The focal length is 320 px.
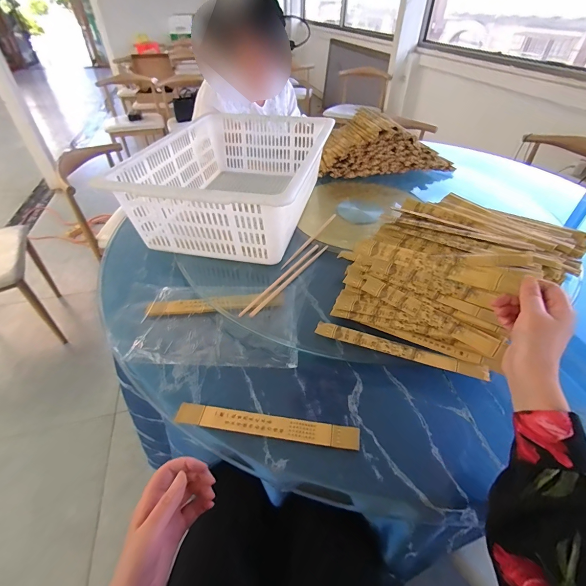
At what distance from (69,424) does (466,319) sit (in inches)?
54.71

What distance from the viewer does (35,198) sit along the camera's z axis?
214.3 centimetres

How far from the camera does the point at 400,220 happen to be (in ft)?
1.915

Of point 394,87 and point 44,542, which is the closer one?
point 44,542

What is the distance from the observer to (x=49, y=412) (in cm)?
122.2

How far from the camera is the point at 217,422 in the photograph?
1.482 feet

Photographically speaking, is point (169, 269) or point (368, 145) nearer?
point (169, 269)

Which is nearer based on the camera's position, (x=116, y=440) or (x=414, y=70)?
(x=116, y=440)

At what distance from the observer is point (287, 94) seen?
1.199 m

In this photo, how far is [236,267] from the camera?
2.259ft

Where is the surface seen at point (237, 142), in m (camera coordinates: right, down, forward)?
(-0.157, -0.428, 0.900)

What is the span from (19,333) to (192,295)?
129.2 centimetres

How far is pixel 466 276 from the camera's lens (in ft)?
1.374

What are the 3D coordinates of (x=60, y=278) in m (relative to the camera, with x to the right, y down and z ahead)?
(-1.303, -0.081, 1.770)

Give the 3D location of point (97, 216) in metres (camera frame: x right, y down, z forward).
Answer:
(-1.323, -0.518, 2.140)

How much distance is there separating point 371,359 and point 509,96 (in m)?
1.718

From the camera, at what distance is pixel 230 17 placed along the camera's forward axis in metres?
0.895

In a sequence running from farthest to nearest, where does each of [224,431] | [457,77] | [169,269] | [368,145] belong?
[457,77] > [368,145] > [169,269] > [224,431]

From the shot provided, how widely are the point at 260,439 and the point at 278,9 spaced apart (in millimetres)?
1144

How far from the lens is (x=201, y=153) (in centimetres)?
86.8

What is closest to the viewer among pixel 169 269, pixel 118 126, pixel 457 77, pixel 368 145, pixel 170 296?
pixel 170 296

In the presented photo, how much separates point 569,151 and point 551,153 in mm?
55

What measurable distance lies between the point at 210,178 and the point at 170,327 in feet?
1.666
